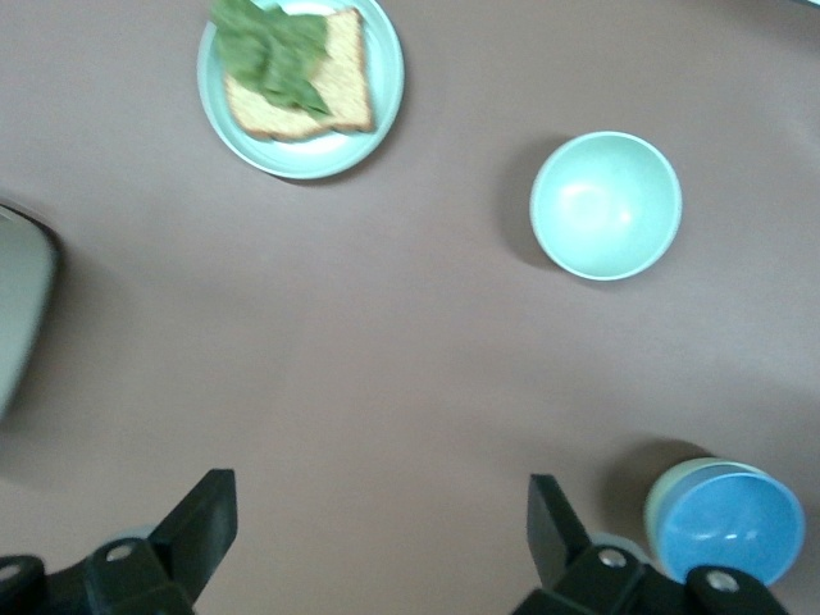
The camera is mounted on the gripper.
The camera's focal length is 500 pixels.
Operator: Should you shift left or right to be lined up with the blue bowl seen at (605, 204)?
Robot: right
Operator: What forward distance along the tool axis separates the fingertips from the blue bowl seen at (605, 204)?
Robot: 0.345 meters
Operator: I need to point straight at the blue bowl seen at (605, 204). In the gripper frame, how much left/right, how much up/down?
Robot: 0.201 meters to the right, then 0.141 meters up
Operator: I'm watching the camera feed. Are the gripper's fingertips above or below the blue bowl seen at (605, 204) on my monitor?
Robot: below
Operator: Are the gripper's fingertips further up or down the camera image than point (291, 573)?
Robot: up
